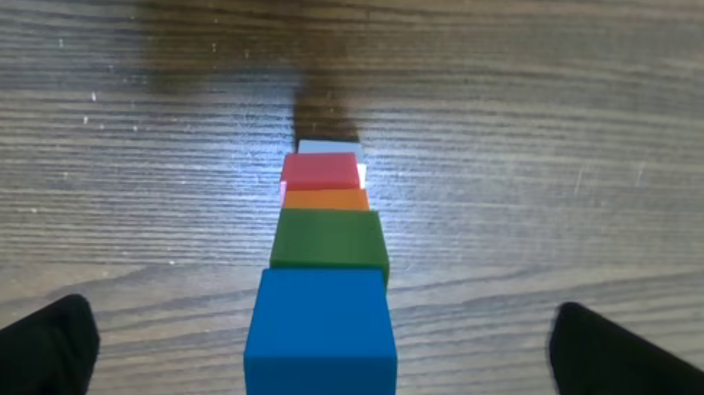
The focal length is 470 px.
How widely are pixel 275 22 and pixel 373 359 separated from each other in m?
0.135

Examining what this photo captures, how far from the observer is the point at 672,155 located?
0.210 meters

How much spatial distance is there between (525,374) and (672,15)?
181 mm

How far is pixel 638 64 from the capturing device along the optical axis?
0.636ft

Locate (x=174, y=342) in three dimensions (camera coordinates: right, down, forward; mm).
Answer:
(-90, 73, 237)

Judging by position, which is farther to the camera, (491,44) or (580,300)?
(580,300)

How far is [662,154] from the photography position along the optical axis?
0.210 m

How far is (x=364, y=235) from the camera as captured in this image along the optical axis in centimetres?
12.5

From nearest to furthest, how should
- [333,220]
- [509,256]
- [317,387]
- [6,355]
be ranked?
1. [6,355]
2. [317,387]
3. [333,220]
4. [509,256]

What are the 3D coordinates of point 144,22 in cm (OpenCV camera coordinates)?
(-8.1, -6.8, 17.6)

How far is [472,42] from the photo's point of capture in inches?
7.33

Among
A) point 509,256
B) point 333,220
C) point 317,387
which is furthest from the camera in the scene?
point 509,256

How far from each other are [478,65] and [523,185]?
0.058 meters

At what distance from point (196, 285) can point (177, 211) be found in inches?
1.55

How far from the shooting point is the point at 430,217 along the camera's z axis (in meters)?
0.216

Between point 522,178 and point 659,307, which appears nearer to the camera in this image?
point 522,178

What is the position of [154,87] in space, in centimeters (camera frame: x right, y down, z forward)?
(-8.0, -4.5, 18.6)

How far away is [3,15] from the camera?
171 mm

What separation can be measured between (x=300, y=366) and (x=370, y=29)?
5.25 inches

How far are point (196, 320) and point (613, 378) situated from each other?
0.194 metres

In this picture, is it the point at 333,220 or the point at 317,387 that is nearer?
the point at 317,387

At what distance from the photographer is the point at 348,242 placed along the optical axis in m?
0.123

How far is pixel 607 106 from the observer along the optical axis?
20.0 cm
